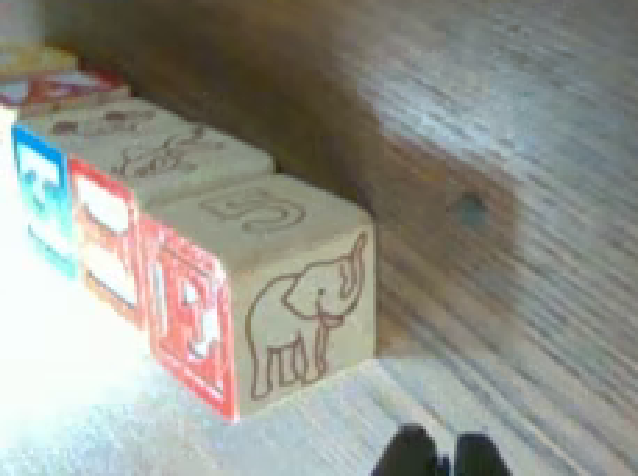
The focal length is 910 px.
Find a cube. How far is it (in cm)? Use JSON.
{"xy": [263, 246], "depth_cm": 14.9}
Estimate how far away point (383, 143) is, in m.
0.154
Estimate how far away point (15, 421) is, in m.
0.367
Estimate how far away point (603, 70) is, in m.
0.118
